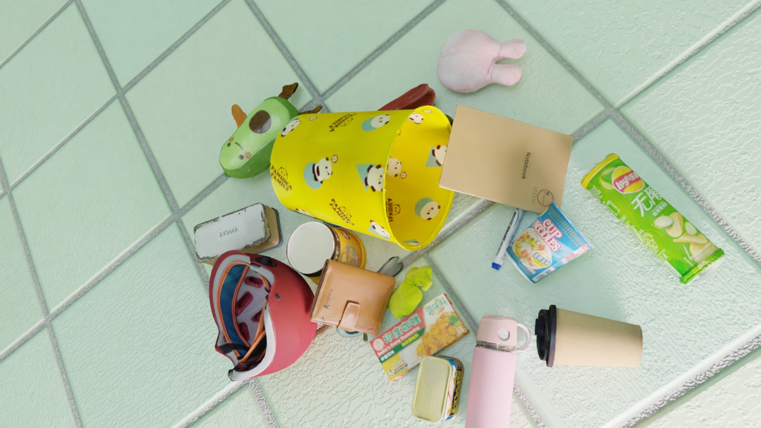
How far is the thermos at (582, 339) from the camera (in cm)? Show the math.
Edge pixels: (535, 335), (642, 335)
Actual span across the view ~ 15.8 cm
Span in pixels = 642 - 535 = 107 px
Focal length ~ 550 px
Distance from the camera = focal length * actual span / span in pixels = 550 * 15.8 / 107 = 81.2 cm
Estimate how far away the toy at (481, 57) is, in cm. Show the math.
Edge pixels: (436, 70), (521, 70)
Actual span across the view ~ 15.6 cm
Span in pixels = 521 - 436 = 85 px
Distance from the camera = focal length * actual span / span in pixels = 550 * 15.6 / 85 = 100.9 cm
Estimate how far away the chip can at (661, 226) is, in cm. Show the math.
Edge pixels: (596, 164), (705, 269)
Actual span across the view ~ 22.8 cm
Span in pixels = sqrt((705 - 596)**2 + (269 - 164)**2) = 151 px
Distance from the camera = focal length * actual span / span in pixels = 550 * 22.8 / 151 = 83.0 cm
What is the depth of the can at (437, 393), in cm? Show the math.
Edge pixels: (443, 356), (432, 422)
Actual span across the view ~ 10.7 cm
Span in pixels = sqrt((443 - 432)**2 + (422 - 356)**2) = 67 px
Distance from the camera = focal length * actual span / span in pixels = 550 * 10.7 / 67 = 87.8 cm
